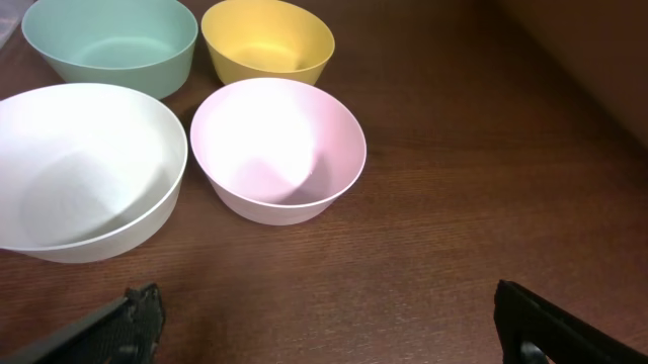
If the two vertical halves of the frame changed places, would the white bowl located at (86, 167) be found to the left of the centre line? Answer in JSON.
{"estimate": "no"}
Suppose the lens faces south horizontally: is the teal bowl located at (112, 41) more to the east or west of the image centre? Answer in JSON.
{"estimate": "east"}
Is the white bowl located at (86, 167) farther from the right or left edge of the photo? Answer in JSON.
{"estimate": "right"}
